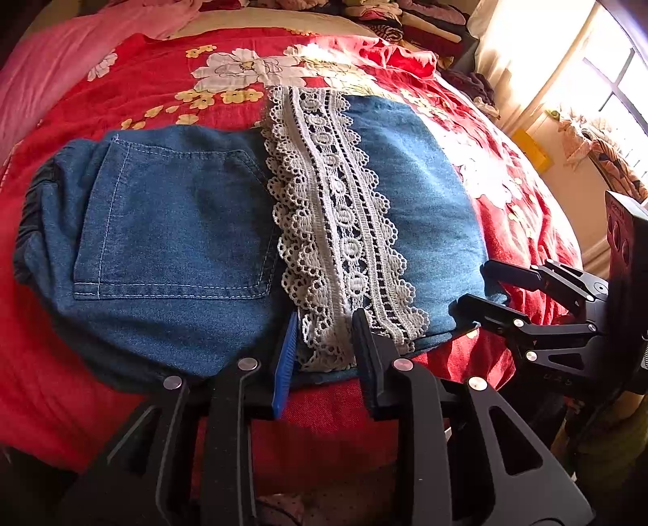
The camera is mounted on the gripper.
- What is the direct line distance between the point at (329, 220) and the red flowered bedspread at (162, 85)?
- The distance is about 0.281 m.
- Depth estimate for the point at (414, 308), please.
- The depth is 0.137 m.
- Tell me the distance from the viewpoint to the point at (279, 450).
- I'd say 0.099 m.
